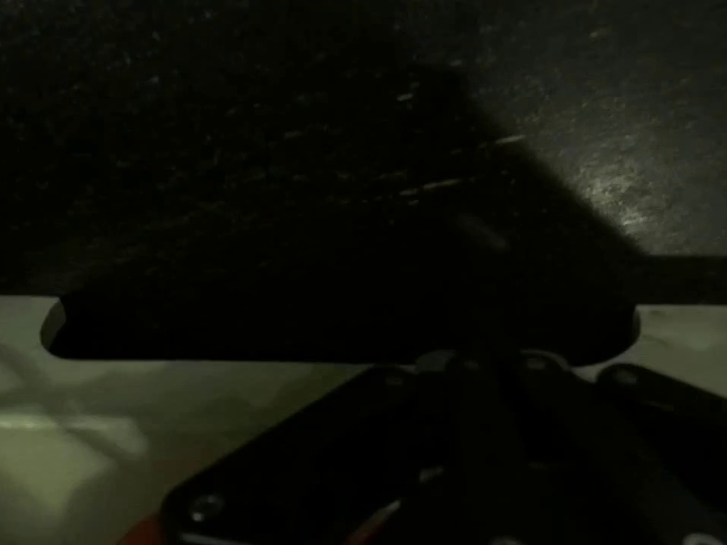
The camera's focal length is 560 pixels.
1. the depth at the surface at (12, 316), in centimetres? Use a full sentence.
The surface at (12, 316) sits 24.1 centimetres from the camera.
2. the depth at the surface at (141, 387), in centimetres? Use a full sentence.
The surface at (141, 387) sits 19.3 centimetres from the camera.
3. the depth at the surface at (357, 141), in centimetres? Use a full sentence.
The surface at (357, 141) sits 22.2 centimetres from the camera.
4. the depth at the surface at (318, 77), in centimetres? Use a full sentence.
The surface at (318, 77) sits 21.3 centimetres from the camera.
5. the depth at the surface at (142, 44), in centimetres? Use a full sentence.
The surface at (142, 44) sits 21.1 centimetres from the camera.
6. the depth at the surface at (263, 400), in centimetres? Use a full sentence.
The surface at (263, 400) sits 18.5 centimetres from the camera.
